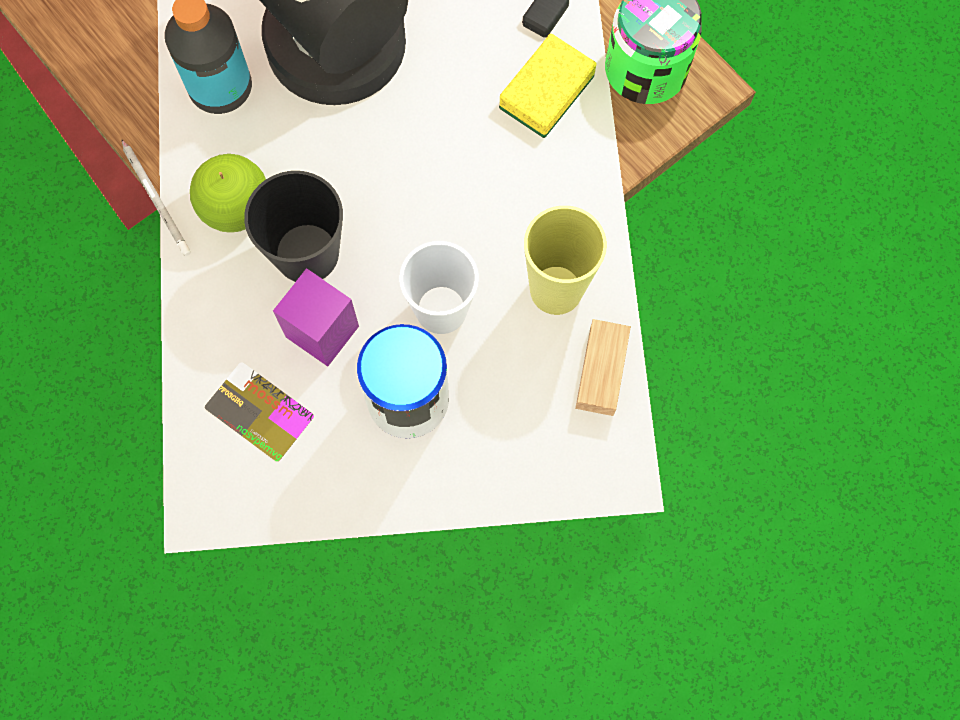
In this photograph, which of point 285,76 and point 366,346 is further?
point 285,76

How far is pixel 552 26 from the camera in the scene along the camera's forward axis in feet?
3.95

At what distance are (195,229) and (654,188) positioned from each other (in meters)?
1.20

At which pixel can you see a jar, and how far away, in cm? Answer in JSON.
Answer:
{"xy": [652, 48], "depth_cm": 110.0}

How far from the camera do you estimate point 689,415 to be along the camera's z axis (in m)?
2.07

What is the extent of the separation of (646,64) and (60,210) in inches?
54.48

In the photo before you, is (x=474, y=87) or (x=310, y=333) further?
(x=474, y=87)

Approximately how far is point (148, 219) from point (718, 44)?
1.09 m

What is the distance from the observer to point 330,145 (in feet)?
3.87

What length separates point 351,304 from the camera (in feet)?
3.49

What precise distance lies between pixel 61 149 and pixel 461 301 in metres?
1.34

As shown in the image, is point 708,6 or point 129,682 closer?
point 129,682

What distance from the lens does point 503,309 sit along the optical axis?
113.3 cm

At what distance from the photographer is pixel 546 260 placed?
1.12 metres

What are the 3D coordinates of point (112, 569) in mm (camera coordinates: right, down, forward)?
(-598, 341, 1995)

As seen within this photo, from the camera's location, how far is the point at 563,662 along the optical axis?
1.96 m

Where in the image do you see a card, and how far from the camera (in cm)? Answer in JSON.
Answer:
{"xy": [259, 411], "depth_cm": 110.3}

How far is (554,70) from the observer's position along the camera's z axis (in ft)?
3.85

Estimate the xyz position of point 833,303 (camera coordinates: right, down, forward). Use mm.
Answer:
(615, -98, 2132)
